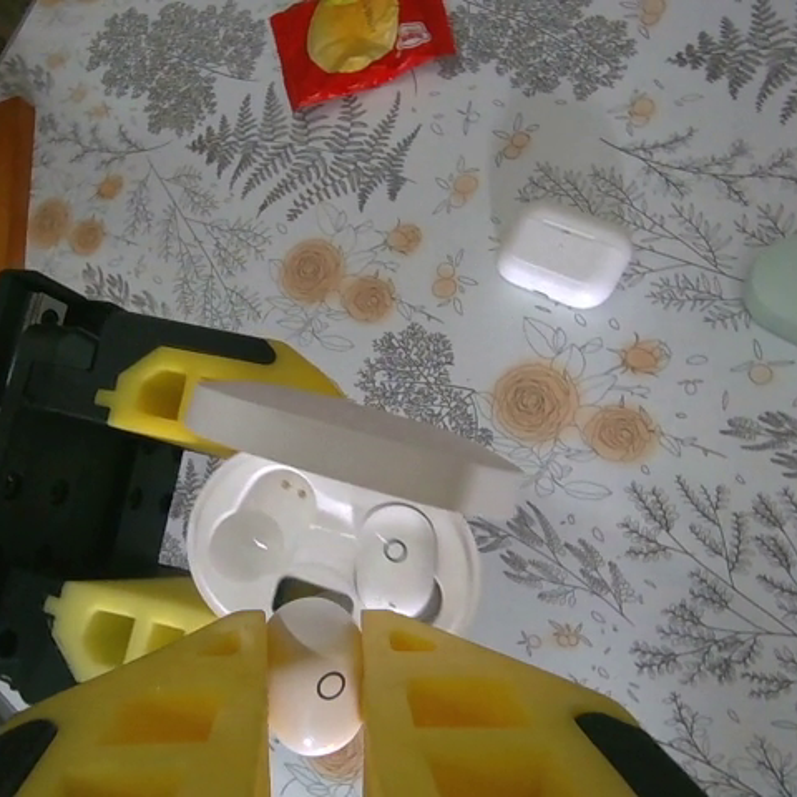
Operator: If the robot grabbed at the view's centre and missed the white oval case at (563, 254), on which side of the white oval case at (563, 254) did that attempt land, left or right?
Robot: Left.
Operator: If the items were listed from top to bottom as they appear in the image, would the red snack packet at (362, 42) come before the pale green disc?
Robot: Yes.
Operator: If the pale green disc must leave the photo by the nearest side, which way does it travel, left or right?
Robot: Right.
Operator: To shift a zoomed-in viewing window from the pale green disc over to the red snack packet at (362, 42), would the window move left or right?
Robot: Left.
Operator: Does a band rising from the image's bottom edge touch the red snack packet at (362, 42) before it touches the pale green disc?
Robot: No.
